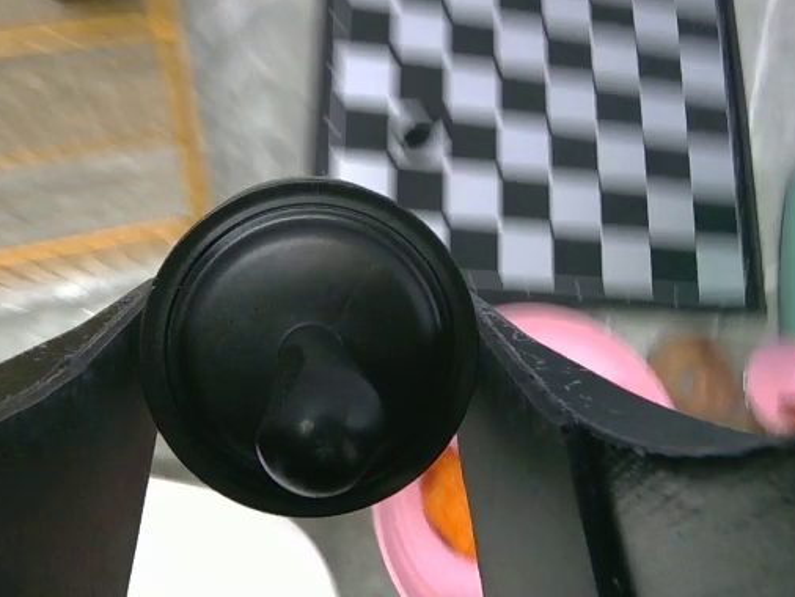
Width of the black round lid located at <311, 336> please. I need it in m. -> 0.062m
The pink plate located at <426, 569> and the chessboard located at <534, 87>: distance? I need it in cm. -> 30.5cm
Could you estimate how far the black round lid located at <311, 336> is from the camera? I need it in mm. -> 103mm
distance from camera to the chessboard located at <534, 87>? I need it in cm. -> 40.9cm
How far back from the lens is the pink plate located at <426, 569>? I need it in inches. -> 13.6in
